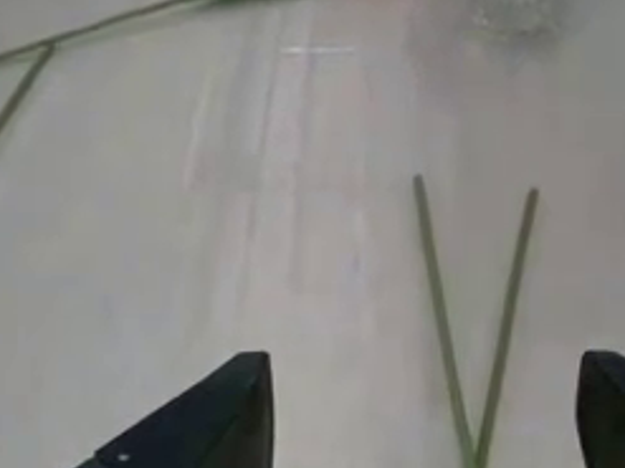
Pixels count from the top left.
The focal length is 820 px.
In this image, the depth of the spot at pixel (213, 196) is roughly 16.7 in.
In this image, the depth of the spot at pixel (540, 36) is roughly 19.8 in.
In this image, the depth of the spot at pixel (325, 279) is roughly 15.0 in.
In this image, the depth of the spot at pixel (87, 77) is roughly 19.9 in.
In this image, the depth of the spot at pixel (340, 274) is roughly 15.0 in.
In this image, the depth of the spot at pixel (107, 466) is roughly 2.9 in.
